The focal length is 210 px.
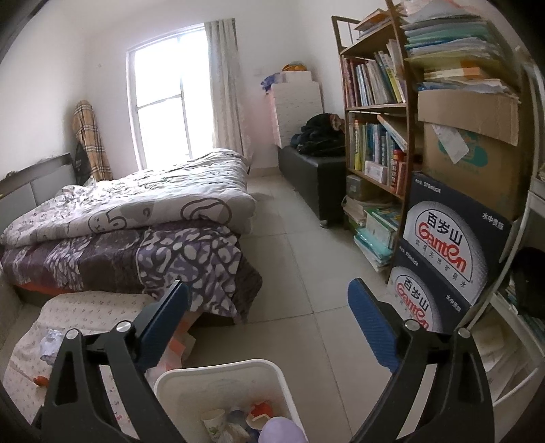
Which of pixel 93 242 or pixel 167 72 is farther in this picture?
pixel 167 72

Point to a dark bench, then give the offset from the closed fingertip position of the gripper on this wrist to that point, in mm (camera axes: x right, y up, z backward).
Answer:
[313,170], offset (241, 335, -958)

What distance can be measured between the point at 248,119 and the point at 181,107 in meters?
0.874

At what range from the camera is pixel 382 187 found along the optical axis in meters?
0.717

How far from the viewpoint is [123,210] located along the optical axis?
590 millimetres

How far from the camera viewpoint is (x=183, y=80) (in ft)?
6.370

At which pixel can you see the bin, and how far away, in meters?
[217,371], 0.291 meters

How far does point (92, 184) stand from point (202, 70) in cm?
185.9

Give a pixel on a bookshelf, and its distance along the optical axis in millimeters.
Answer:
[374,136], 762 millimeters

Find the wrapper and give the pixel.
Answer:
(51, 344)

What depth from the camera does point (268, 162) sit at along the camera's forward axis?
241.2 centimetres

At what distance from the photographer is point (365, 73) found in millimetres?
630

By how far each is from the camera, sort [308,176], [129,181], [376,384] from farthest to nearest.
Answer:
[129,181] > [308,176] > [376,384]

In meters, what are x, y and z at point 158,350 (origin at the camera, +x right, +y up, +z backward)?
(-0.046, -0.051, -0.067)

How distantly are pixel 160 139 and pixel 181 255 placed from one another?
240.6cm

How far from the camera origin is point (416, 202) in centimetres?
52.1

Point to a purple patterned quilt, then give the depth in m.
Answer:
(153, 239), 0.537 m

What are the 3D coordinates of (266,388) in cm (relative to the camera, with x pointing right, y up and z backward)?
(-0.4, -33.2, -33.4)

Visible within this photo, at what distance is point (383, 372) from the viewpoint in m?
0.430

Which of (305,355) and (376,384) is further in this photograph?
(305,355)

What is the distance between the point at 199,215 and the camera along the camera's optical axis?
58.7cm

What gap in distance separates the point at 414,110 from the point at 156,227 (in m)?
0.871
